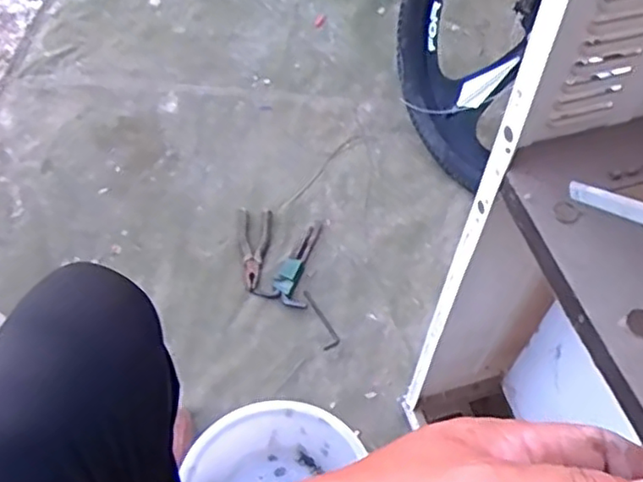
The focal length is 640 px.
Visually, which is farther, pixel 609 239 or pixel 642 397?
pixel 609 239

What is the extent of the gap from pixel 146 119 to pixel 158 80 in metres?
0.095

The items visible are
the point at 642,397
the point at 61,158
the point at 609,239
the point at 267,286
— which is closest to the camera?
the point at 642,397

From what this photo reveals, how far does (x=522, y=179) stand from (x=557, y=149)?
0.046m

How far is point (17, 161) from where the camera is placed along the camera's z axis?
1.278 m

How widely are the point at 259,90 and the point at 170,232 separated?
1.203 ft

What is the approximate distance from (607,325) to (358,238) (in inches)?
29.62

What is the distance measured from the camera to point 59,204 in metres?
1.208

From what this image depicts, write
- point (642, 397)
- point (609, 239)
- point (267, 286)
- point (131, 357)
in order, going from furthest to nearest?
point (267, 286) > point (131, 357) > point (609, 239) > point (642, 397)

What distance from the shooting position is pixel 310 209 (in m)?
1.183

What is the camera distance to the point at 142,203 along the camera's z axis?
1.220 metres

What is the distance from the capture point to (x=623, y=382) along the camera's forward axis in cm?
38.9

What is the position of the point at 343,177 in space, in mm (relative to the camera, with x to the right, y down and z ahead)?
(44, -112, 1222)

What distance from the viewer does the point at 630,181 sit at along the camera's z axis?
0.477 meters

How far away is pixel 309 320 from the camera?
1037 mm

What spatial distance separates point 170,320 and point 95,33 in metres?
0.753

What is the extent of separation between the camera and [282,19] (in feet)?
4.800

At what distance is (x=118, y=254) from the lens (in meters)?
1.149

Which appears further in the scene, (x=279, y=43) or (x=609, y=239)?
(x=279, y=43)

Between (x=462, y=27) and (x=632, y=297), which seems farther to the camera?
(x=462, y=27)

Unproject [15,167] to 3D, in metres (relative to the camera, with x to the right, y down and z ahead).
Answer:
(-0.572, -0.128, 1.267)

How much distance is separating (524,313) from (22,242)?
877mm

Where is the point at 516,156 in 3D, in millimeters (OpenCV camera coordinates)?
(146, -61, 485)
